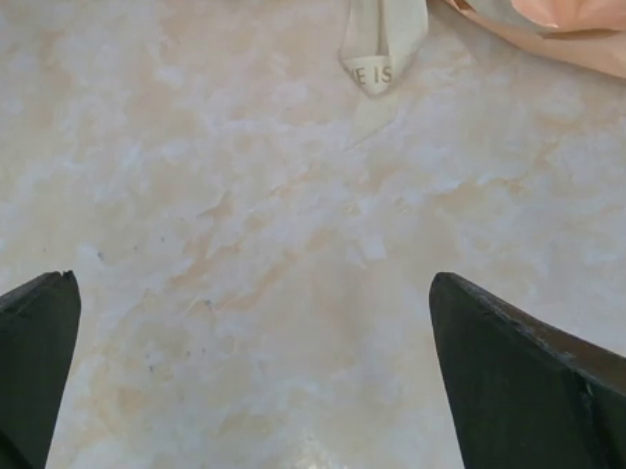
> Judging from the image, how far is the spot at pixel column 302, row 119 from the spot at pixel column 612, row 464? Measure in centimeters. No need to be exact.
around 33 centimeters
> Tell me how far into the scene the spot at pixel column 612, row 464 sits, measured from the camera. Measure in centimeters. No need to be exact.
around 8 centimeters
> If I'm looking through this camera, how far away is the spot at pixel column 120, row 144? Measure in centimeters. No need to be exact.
around 41 centimeters
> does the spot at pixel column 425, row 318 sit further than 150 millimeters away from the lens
yes
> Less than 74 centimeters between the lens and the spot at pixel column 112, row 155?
yes
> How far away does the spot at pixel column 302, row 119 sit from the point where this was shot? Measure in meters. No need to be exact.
around 0.39 meters
